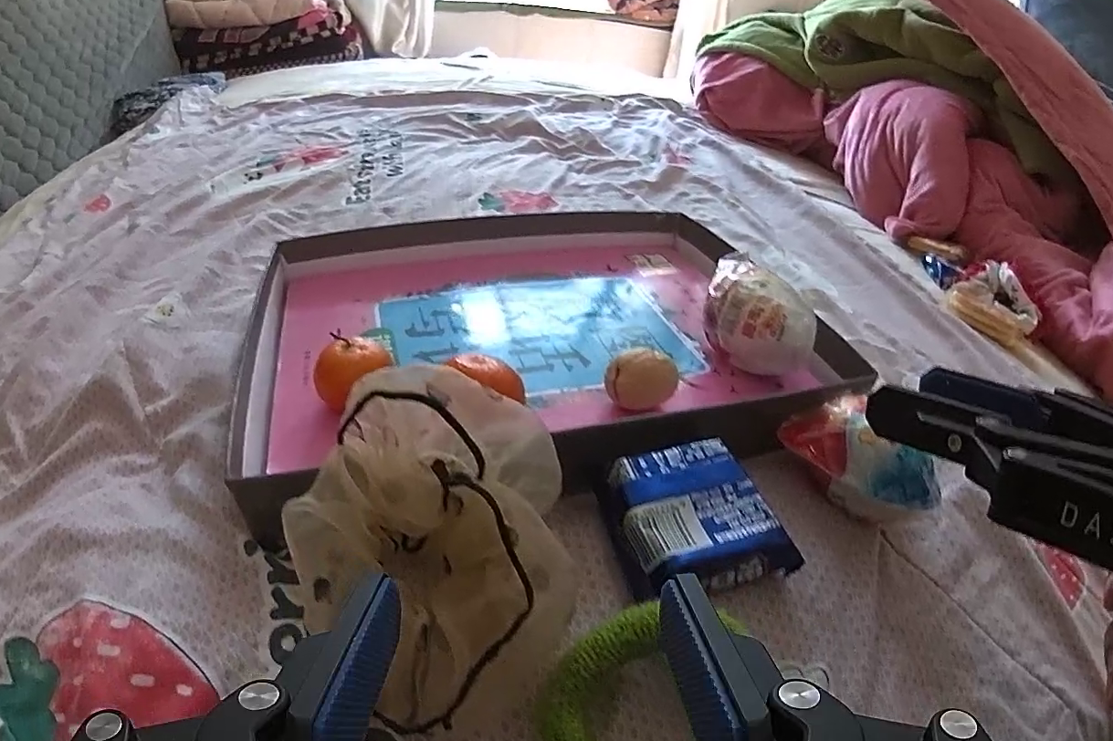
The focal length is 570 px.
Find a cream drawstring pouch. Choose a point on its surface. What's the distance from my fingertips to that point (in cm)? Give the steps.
Where the fingertips would meet: at (534, 586), depth ≈ 13.1 cm
Cream drawstring pouch: at (435, 526), depth ≈ 16.4 cm
Forward = object depth - fingertip depth = 16.4 - 13.1 = 3.3 cm
Right of the fingertips ≈ -3.0 cm
Down from the fingertips ≈ -0.9 cm
Straight-line distance = √(forward² + right² + down²) = √(3.3² + (-3.0)² + (-0.9)²) = 4.5 cm
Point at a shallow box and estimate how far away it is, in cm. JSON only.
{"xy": [252, 397], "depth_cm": 23.1}
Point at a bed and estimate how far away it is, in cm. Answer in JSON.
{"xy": [87, 397], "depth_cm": 23.5}
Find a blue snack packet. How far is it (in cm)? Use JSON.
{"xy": [695, 516], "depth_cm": 19.1}
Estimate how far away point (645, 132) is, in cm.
69.8
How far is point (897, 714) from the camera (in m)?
0.157
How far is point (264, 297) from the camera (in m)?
0.284
